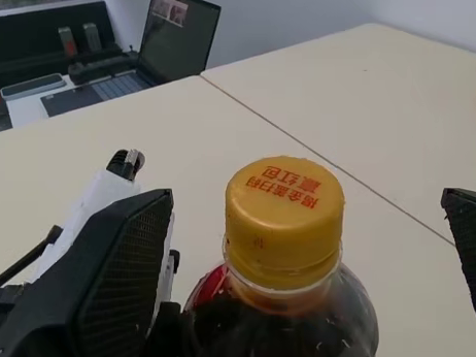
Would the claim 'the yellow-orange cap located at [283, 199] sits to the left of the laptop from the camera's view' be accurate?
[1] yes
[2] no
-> [2] no
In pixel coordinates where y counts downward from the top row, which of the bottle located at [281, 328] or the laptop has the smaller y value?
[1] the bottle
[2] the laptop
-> [2] the laptop
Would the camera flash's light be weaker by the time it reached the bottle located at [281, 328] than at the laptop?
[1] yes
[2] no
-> [2] no
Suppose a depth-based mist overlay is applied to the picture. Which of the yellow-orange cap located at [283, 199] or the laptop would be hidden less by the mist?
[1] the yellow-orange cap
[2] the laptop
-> [1] the yellow-orange cap
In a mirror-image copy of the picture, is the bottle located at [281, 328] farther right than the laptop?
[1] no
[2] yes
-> [1] no
